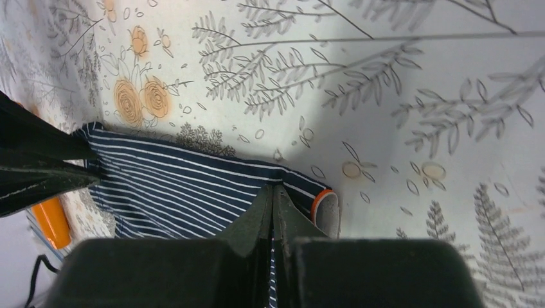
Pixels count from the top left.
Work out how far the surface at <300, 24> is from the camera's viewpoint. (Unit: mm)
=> 121 mm
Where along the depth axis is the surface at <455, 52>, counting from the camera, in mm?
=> 93 mm
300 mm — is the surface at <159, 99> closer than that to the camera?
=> Yes
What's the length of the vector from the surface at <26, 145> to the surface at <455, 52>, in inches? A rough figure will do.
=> 12 in
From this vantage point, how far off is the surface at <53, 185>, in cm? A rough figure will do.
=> 24 cm
